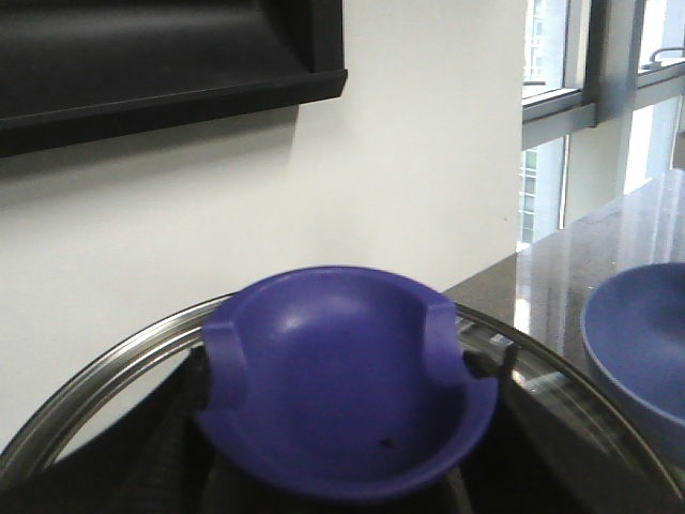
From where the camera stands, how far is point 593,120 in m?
1.408

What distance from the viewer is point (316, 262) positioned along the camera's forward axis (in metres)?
0.560

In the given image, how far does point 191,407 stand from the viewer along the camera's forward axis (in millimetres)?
94

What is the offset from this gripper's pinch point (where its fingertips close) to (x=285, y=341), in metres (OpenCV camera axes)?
(-0.013, -0.009, 0.002)

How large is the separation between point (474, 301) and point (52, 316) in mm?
476

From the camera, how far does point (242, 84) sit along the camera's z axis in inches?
15.74

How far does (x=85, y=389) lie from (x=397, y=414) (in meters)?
0.100

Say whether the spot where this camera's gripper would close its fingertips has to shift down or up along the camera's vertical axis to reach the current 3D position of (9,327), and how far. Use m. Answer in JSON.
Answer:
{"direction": "down", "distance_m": 0.035}

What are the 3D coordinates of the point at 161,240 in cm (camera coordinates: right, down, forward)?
(-15.5, 0.4, 45.2)

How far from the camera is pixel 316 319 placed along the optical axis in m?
0.124

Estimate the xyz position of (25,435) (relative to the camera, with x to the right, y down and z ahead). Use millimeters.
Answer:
(-86, 54, 145)

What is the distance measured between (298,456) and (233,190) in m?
0.407

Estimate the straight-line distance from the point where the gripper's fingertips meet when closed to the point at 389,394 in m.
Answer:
0.012

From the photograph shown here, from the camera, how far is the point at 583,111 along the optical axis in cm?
138.0

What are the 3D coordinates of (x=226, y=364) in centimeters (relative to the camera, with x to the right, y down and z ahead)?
(-2.3, 2.5, 10.4)

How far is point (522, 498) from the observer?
0.281 feet

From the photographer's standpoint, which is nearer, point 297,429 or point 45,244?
point 297,429

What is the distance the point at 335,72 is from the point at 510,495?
1.310 feet

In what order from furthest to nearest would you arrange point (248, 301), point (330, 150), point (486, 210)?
point (486, 210) → point (330, 150) → point (248, 301)

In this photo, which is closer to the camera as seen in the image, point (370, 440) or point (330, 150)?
point (370, 440)

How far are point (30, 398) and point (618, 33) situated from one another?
142.2 cm

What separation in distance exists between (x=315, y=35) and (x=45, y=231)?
0.256 meters

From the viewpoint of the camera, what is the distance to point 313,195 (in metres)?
0.540

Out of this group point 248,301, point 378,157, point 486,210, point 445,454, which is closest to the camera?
point 445,454

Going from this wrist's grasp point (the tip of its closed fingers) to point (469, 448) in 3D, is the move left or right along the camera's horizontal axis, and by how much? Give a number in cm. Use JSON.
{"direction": "right", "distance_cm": 2.1}

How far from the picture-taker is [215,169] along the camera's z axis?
47.0 cm
